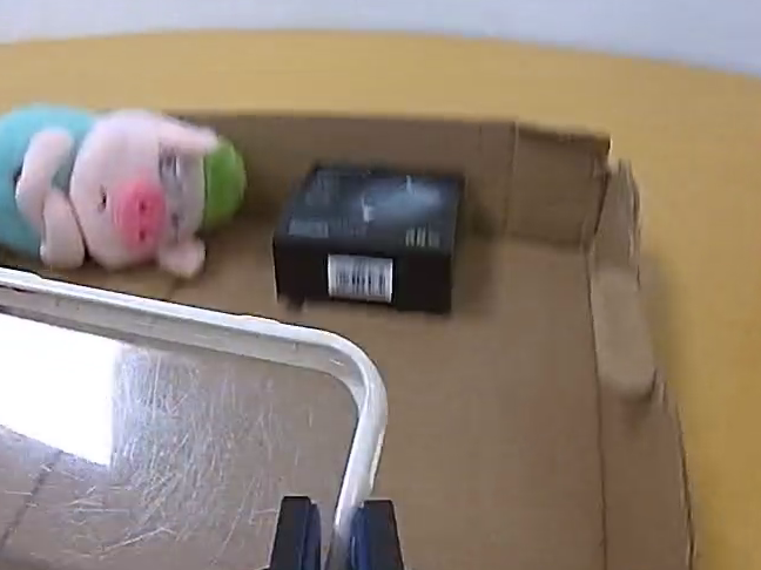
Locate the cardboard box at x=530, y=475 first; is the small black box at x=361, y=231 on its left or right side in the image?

left

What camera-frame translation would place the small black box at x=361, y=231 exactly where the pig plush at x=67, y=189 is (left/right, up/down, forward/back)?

18.0 centimetres left, 3.3 centimetres up, 2.9 centimetres forward

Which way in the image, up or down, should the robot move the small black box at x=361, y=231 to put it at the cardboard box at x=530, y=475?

down

